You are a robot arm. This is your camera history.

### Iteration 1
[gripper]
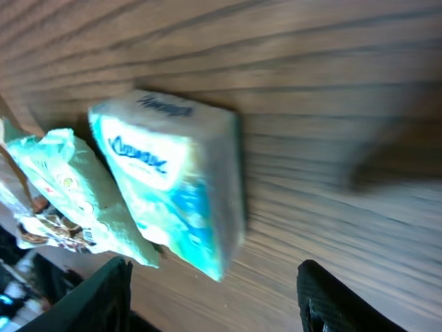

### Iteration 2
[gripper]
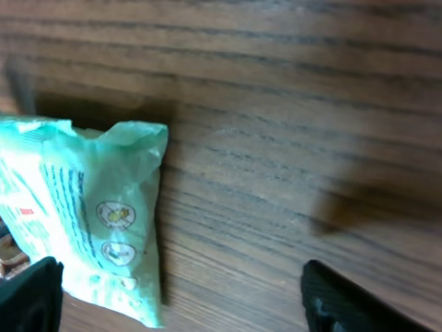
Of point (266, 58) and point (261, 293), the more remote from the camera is point (261, 293).
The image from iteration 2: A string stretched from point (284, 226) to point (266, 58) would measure 2.3 inches.
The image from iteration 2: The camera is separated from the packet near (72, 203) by 3.6 inches.
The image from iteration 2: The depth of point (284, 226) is 4.3 inches.
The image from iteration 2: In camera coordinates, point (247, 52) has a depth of 3.2 inches.
